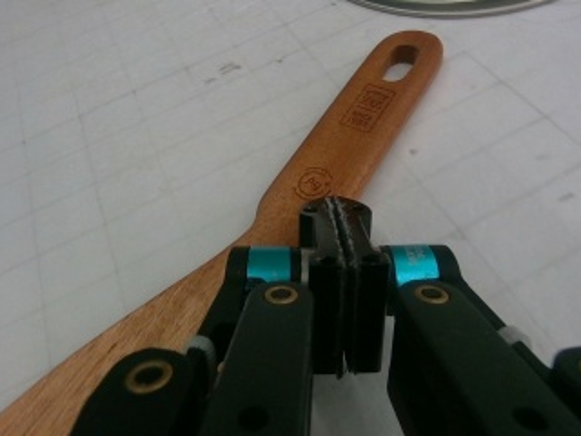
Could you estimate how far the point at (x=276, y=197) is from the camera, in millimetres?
about 103 mm
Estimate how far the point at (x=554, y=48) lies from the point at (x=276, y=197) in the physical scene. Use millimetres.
about 119 mm
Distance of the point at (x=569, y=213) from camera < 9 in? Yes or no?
yes
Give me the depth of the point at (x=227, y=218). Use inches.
about 4.9 in
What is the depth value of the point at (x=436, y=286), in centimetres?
about 6.8 cm
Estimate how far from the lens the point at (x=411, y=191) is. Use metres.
about 0.119 m
